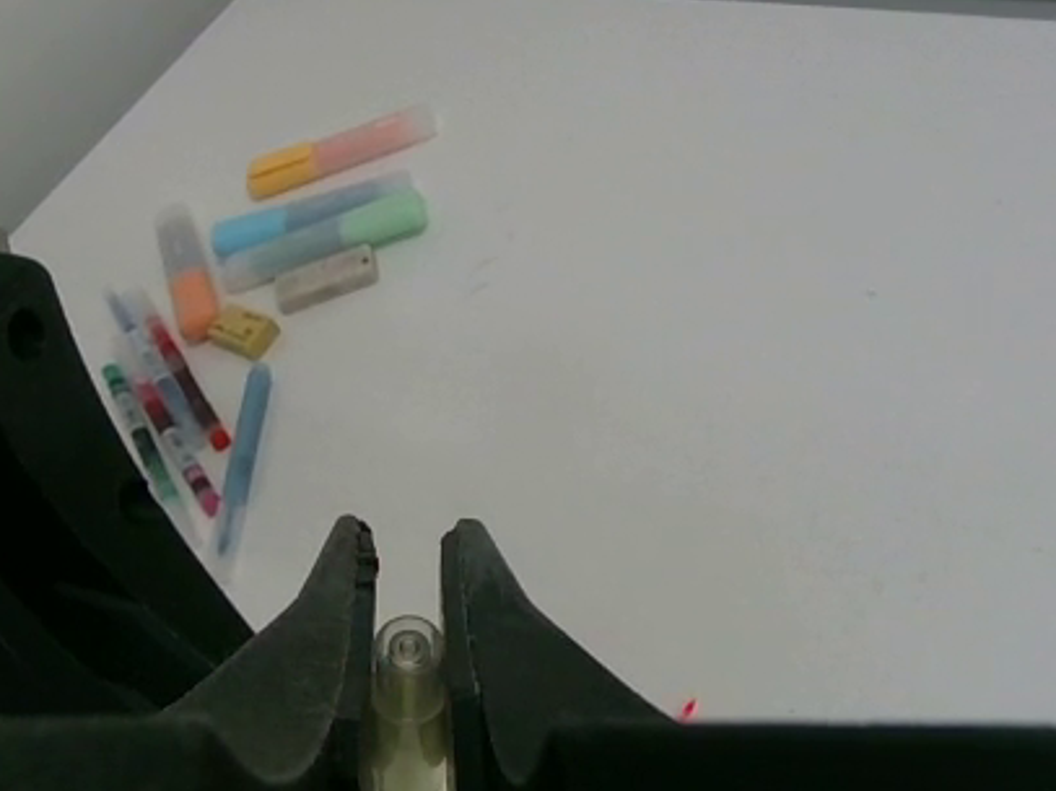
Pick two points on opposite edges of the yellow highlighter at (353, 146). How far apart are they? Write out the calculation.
Real size ≈ 11.6 cm
Edge pixels: (248, 182), (435, 119)
Apparent size = √((435 − 248)² + (182 − 119)²) = 197 px
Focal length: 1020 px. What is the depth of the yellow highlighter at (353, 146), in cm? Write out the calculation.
Depth = focal length × real size / apparent size = 1020 × 11.6 / 197 = 60.1 cm
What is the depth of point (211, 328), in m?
0.537
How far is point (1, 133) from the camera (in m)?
0.749
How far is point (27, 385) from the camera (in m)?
0.144
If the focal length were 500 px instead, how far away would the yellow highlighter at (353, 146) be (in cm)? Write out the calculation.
Depth = focal length × real size / apparent size = 500 × 11.6 / 197 = 29.4 cm
